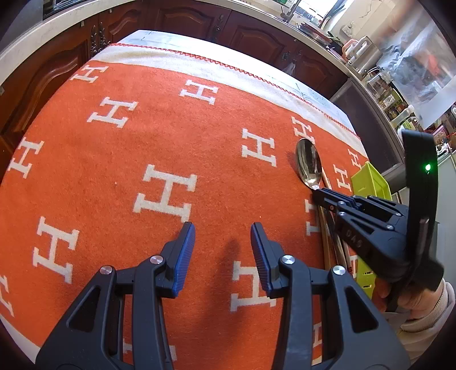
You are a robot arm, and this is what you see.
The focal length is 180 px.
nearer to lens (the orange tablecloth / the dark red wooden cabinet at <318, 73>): the orange tablecloth
